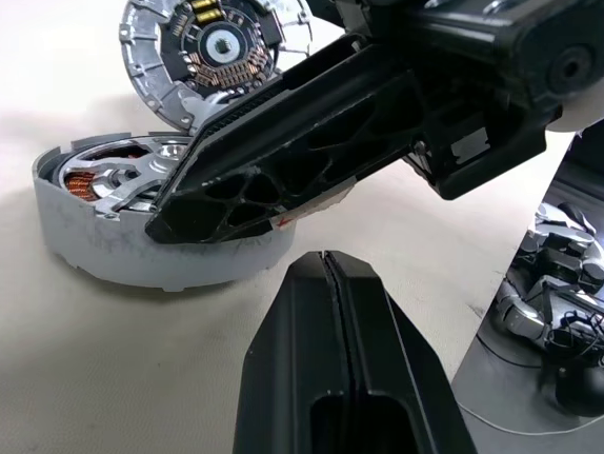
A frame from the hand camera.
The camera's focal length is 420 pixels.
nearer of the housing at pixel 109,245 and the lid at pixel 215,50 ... housing
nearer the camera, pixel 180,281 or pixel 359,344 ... pixel 359,344
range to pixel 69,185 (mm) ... 134
